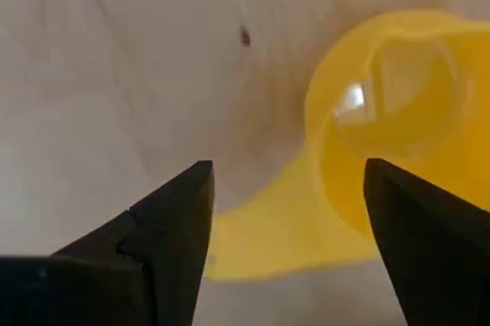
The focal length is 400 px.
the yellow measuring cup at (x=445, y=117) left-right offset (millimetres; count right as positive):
64
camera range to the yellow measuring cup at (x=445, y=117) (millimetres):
152
